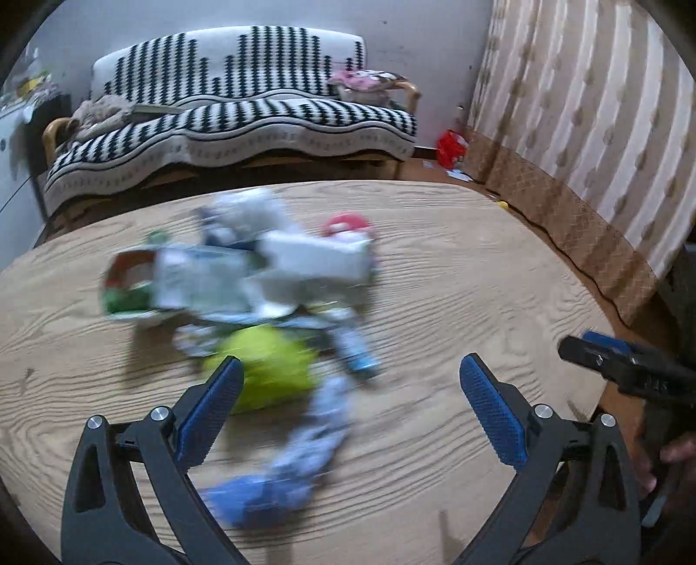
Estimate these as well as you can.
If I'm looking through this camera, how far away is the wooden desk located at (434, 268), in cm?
approximately 32.8 centimeters
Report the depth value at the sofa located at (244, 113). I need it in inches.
approximately 29.9 inches
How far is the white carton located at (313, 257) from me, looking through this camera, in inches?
approximately 8.8 inches
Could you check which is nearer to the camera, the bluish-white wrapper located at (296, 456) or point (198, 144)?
the bluish-white wrapper located at (296, 456)
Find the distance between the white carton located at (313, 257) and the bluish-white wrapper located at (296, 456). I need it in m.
approximately 0.154 meters
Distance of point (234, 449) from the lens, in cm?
approximately 15.1 centimeters
